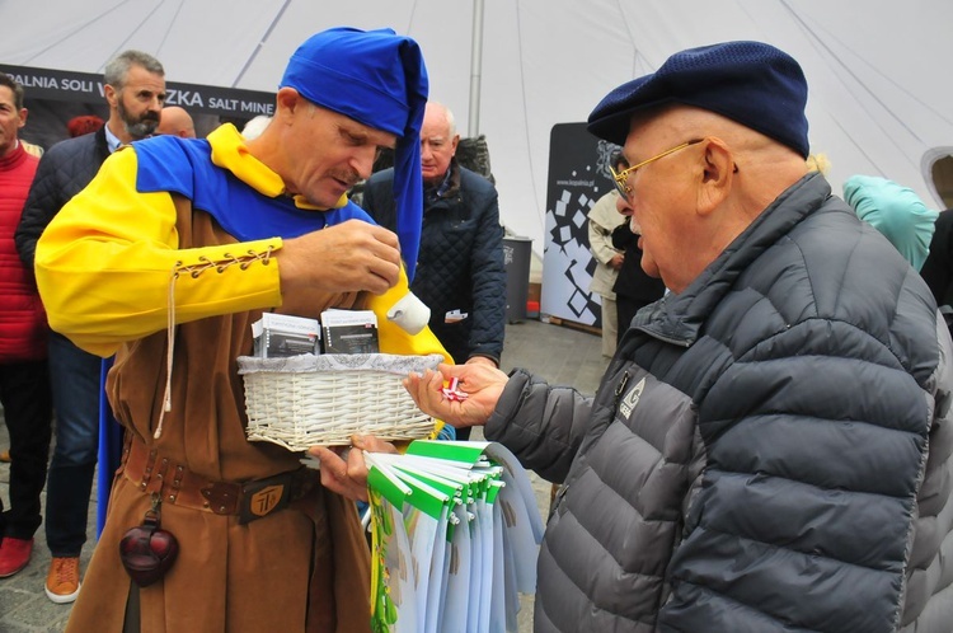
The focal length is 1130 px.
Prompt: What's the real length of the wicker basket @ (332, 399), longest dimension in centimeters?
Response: 28 cm

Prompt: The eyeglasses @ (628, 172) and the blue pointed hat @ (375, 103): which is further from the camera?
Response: the blue pointed hat

